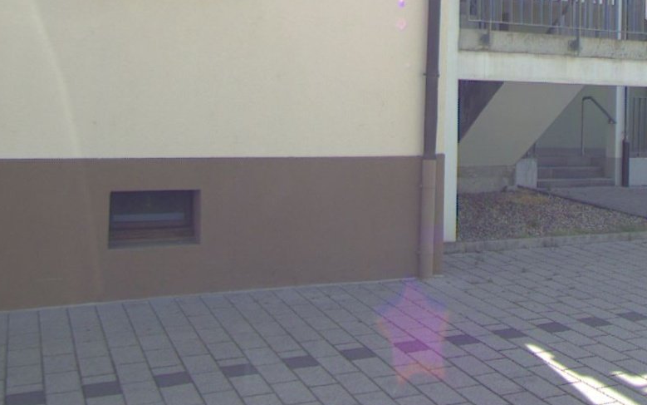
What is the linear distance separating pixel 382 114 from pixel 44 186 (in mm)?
2545

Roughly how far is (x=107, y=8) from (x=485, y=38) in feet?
12.1

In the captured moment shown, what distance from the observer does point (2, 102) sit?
5.69 metres

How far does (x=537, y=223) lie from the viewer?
27.9ft

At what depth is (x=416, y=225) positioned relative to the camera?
22.1ft

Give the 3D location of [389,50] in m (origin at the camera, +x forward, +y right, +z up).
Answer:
(6.54, 0.55, 1.18)

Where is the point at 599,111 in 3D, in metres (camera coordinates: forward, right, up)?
(15.52, 5.42, 1.68)

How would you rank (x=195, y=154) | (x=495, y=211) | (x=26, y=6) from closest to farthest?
(x=26, y=6), (x=195, y=154), (x=495, y=211)

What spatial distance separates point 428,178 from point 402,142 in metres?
0.35

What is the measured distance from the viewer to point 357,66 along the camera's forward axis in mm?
6469

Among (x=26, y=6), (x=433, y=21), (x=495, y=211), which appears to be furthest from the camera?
(x=495, y=211)

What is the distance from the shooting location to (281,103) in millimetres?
6312

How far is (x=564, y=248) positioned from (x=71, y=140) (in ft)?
14.4

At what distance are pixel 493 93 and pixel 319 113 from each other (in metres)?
4.32

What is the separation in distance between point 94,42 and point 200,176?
1.18 metres

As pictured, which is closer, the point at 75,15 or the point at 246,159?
the point at 75,15

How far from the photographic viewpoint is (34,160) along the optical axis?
5747 mm

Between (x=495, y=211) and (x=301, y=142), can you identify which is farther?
(x=495, y=211)

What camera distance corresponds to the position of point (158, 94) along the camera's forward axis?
597 cm

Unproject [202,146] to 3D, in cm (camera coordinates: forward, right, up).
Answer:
(616, -88, 40)

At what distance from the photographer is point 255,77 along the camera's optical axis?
621 centimetres

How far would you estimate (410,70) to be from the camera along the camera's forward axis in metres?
6.66
